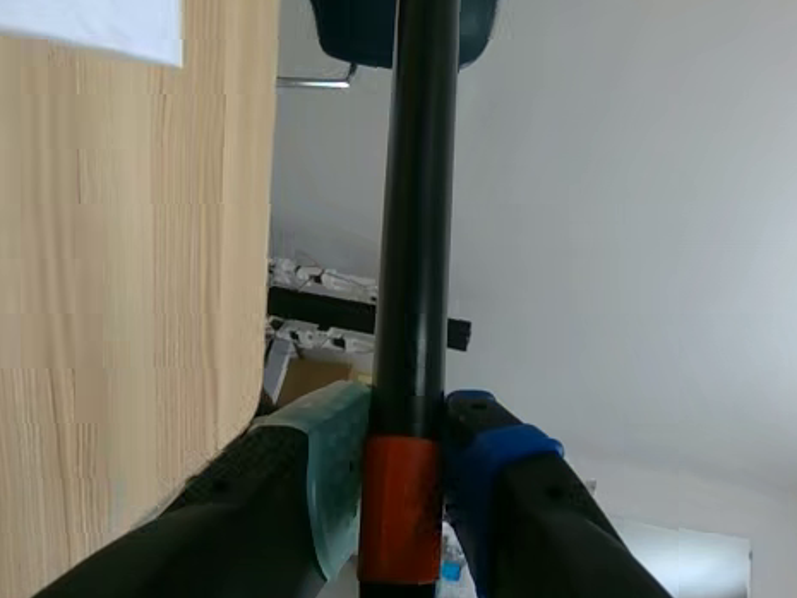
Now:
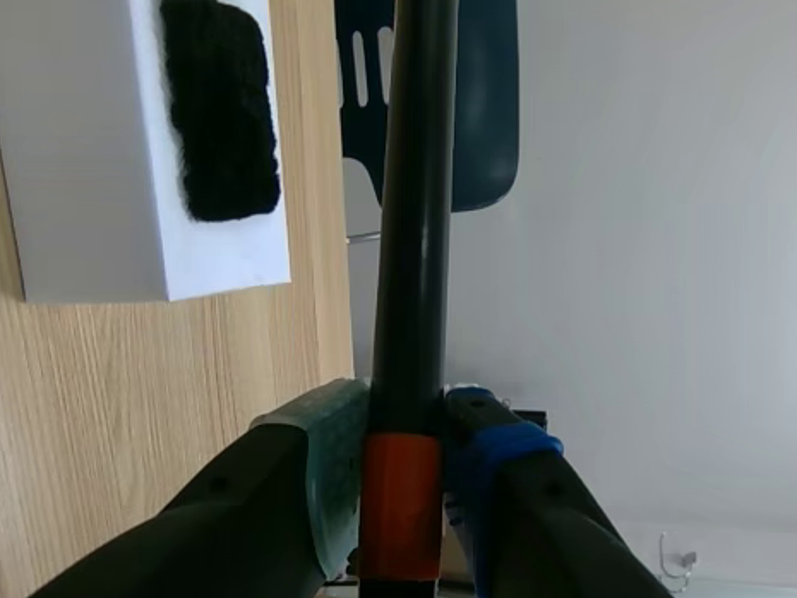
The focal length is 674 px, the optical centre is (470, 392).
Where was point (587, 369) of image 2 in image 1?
[521, 282]
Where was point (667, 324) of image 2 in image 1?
[614, 247]
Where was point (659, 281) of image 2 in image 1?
[615, 199]
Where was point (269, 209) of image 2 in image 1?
out of view
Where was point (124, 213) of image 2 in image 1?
out of view
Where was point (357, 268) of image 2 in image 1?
[282, 127]
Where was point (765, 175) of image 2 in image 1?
[753, 98]
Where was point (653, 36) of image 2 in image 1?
out of view
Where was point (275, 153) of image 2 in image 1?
out of view
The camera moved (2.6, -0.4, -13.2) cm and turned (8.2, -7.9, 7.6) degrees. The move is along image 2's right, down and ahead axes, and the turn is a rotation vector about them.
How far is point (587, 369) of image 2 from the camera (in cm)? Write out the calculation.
In image 1: (521, 282)
Lens distortion: small
With the camera's turn undone = (521, 282) rotated by (-8.2, 7.9, -7.6) degrees = (606, 366)
Disparity in x = 606 − 587 = 19 px
Pixels from centre = 606 − 470 = 136 px
Depth = (focal length × move right − pixels from centre × move ahead) / disparity = (674 × 2.6 − 136 × (-13.2)) / 19 = (1752.4 − (-1795.2)) / 19 = 3547.6 / 19 = 186.7 cm
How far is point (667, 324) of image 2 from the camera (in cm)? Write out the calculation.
In image 1: (614, 247)
Lens distortion: small
With the camera's turn undone = (614, 247) rotated by (-8.2, 7.9, -7.6) degrees = (695, 318)
Disparity in x = 695 − 667 = 28 px
Pixels from centre = 695 − 470 = 225 px
Depth = (focal length × move right − pixels from centre × move ahead) / disparity = (674 × 2.6 − 225 × (-13.2)) / 28 = (1752.4 − (-2970)) / 28 = 4722.4 / 28 = 168.7 cm
